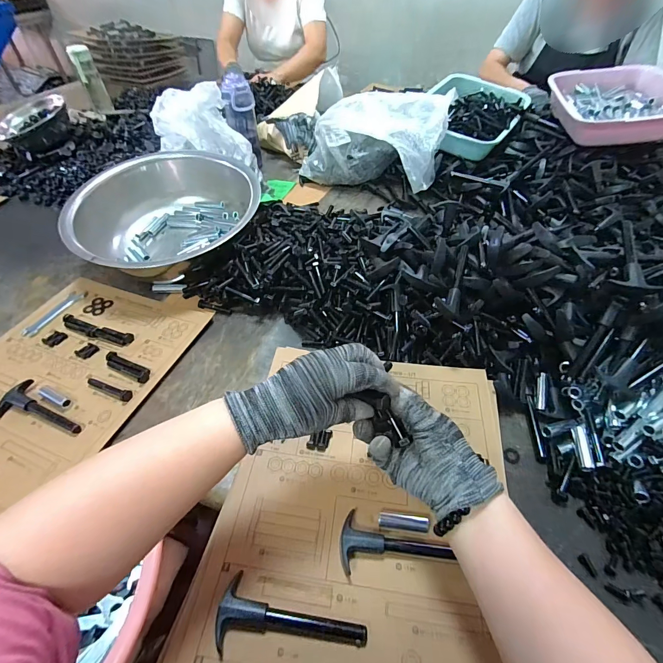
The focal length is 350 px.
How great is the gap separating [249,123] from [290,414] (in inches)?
37.72

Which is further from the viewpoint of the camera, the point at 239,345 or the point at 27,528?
the point at 239,345

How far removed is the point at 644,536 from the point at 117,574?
492mm

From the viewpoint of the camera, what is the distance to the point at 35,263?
28.59 inches

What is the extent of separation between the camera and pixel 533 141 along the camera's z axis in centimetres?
86.1

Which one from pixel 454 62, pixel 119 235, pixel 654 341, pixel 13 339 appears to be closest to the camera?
pixel 654 341

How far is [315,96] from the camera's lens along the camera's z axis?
1.05m

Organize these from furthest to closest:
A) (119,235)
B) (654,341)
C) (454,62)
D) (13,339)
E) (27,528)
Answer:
(454,62), (119,235), (13,339), (654,341), (27,528)

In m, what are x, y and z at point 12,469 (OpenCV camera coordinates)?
(-0.391, 0.170, 0.430)

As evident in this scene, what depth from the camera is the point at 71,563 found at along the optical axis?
20.9 cm

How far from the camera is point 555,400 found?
477mm

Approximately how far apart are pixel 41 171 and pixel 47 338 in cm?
70.6

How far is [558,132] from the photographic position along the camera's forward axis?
2.795 ft

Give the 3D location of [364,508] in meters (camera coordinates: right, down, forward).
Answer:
(0.036, 0.192, 0.380)

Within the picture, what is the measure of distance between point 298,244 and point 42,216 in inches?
28.31

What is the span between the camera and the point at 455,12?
192.4 centimetres

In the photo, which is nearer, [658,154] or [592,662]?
[592,662]

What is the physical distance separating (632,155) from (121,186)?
1080 mm

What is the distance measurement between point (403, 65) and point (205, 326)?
2392 mm

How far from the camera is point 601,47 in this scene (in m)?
1.21

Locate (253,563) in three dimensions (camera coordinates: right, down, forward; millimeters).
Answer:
(-77, 228, 345)

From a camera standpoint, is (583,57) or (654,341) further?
(583,57)

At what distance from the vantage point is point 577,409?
1.493 feet
